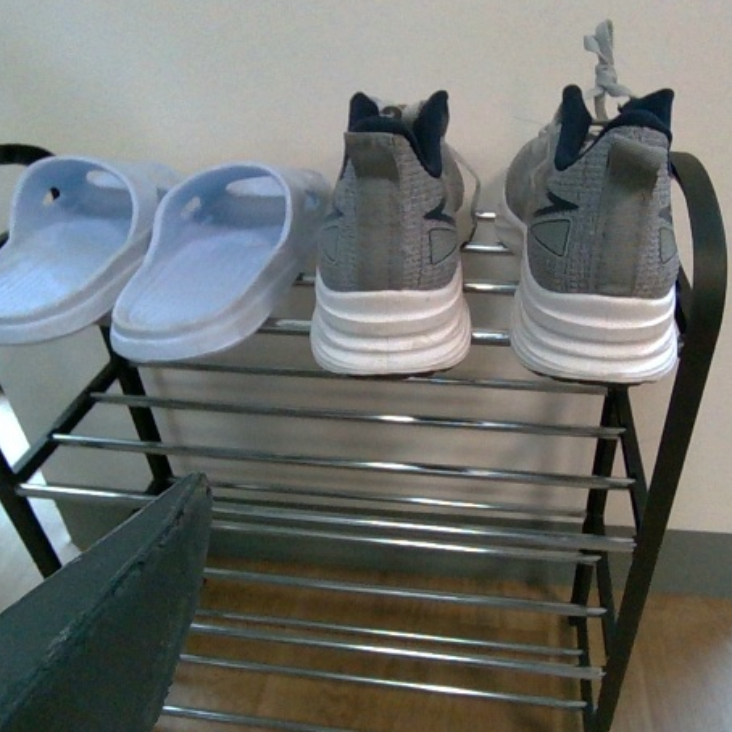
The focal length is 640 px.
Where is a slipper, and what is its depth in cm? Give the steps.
Location: (229, 207)
Edges: (154, 235), (285, 293)
Apparent size = √((285 - 154)² + (293 - 235)²) = 143 px
Physical size ≈ 8.3 cm
Depth = focal length × physical size / apparent size = 640 × 8.3 / 143 = 37.1 cm
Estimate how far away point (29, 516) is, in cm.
52.1
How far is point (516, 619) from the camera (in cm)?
78.0
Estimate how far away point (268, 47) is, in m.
0.48
